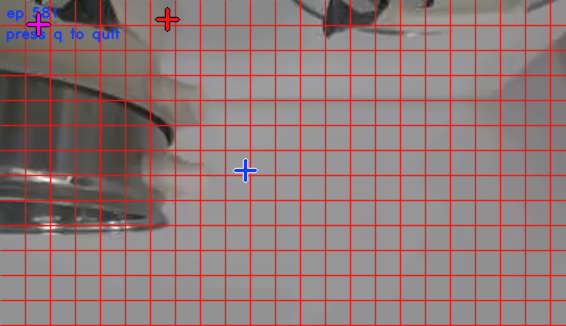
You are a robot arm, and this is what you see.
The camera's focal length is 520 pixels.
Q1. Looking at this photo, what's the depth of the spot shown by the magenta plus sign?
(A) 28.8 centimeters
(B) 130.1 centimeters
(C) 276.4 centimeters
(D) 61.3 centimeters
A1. A

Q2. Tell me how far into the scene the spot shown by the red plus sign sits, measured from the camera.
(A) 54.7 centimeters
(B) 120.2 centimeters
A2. A

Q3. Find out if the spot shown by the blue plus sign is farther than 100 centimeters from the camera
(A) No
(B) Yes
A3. A

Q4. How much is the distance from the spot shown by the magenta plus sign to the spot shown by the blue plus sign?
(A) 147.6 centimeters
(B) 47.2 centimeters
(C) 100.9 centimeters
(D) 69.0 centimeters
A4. B

